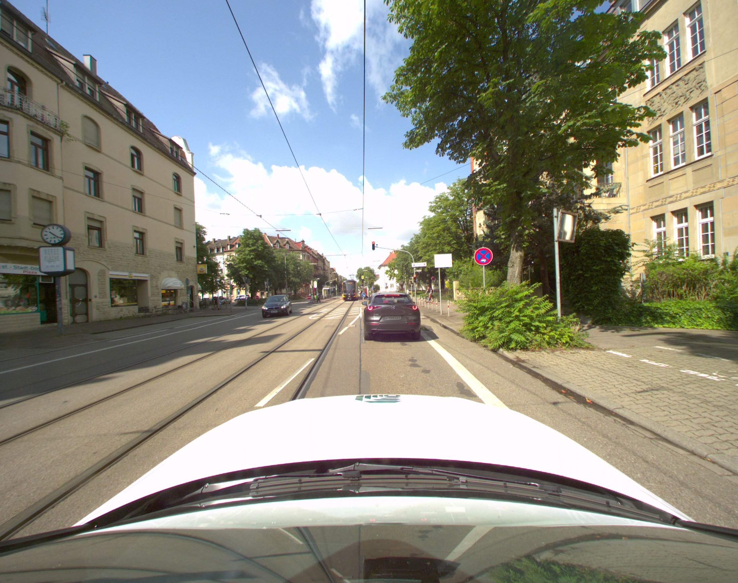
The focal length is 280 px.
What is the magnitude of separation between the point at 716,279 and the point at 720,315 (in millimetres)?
3945

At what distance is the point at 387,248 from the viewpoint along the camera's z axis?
2815cm

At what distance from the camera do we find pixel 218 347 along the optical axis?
331 inches

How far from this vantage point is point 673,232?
14.5m

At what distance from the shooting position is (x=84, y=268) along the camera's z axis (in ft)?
59.8

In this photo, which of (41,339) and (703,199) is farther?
(41,339)

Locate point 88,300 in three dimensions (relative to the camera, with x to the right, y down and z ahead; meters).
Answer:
(-19.16, 0.72, 18.54)

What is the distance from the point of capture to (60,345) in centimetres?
1105

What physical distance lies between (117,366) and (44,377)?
4.00 feet

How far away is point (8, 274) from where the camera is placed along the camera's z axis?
46.2 feet

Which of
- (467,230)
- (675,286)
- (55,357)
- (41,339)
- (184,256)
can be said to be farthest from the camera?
(467,230)

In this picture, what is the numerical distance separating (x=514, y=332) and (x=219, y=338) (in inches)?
389

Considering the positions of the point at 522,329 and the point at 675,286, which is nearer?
the point at 522,329

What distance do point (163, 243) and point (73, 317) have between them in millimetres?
9961

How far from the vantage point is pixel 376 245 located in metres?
28.0

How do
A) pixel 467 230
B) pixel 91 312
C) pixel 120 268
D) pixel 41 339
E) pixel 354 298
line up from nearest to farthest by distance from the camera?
pixel 41 339 → pixel 91 312 → pixel 120 268 → pixel 467 230 → pixel 354 298

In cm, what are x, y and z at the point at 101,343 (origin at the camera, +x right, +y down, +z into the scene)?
(-1163, 225, 1176)

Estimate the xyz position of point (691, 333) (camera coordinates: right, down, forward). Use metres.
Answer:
(8.14, 1.10, 7.08)

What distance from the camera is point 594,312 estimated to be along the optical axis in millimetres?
9231

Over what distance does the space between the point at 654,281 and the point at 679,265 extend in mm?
972

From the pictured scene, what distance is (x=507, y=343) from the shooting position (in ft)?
22.4

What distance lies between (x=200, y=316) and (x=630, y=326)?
27042 millimetres

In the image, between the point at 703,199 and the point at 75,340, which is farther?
the point at 75,340
